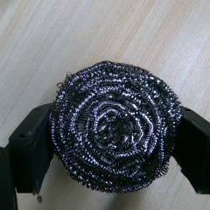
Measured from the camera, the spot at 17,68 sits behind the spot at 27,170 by 45 mm.
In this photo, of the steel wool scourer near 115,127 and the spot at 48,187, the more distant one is the spot at 48,187.
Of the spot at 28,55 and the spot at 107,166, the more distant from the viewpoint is the spot at 28,55.
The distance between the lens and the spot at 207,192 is 74 mm.
